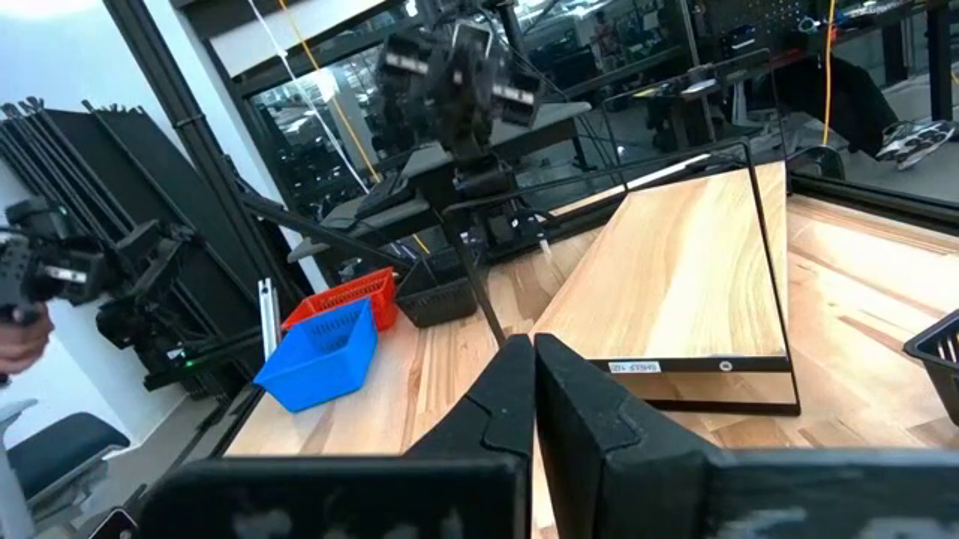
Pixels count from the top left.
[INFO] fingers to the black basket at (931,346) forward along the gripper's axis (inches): 4.4
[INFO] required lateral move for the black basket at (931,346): right
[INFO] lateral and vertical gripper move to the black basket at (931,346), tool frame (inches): right by 8.1, down by 2.5
